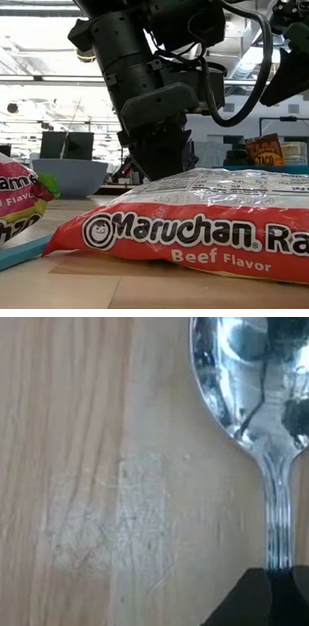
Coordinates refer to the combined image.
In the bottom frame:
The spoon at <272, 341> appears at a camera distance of 11 cm.
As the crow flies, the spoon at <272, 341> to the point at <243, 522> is 4 cm.
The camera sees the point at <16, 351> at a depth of 13 cm.
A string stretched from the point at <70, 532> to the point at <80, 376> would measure 4 cm.
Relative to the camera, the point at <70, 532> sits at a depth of 12 cm.
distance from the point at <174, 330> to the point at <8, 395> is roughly 4 cm
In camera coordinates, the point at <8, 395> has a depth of 13 cm.
